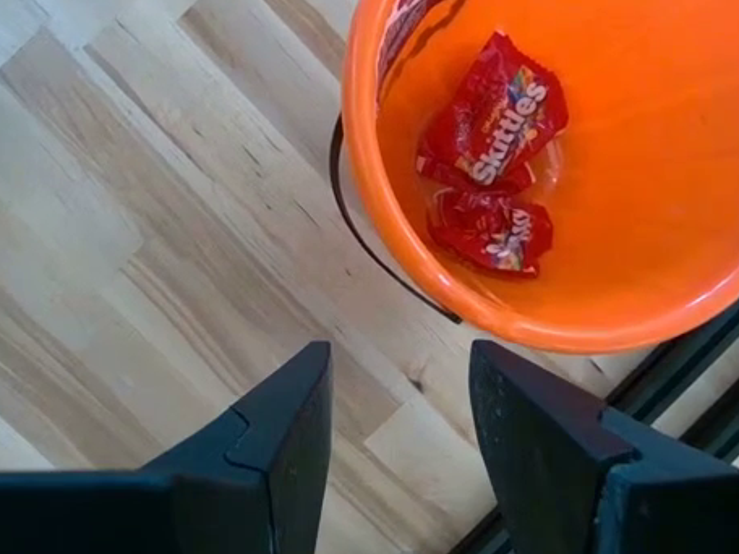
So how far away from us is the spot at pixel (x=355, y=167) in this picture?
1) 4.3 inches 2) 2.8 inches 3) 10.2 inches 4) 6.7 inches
4)
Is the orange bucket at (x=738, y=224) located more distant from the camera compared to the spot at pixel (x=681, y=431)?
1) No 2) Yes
1)
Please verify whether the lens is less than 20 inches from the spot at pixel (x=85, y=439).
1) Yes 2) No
1)
